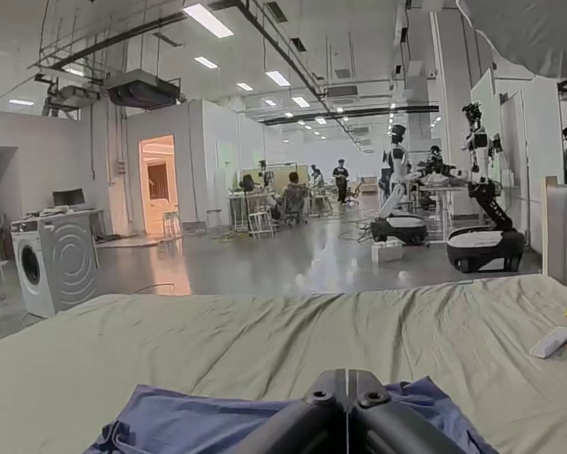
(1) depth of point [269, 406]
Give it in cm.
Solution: It's about 58.9 cm away.
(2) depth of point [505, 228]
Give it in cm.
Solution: It's about 260.0 cm away.
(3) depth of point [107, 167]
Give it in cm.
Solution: It's about 738.5 cm away.
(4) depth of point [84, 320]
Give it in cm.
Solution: It's about 117.0 cm away.
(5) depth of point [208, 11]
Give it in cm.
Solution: It's about 411.8 cm away.
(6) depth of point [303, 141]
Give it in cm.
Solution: It's about 772.1 cm away.
